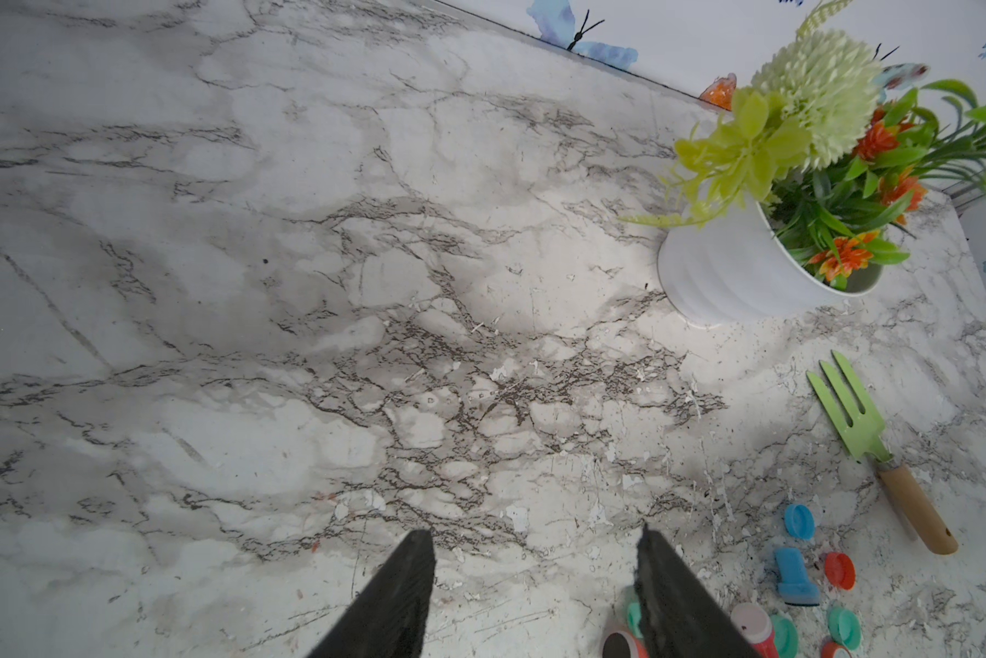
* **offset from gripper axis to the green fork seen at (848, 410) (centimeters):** right 32 / down 14
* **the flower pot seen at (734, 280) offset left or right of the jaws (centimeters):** right 14
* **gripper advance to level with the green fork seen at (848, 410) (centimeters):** 24
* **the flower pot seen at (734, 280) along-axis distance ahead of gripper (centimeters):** 18
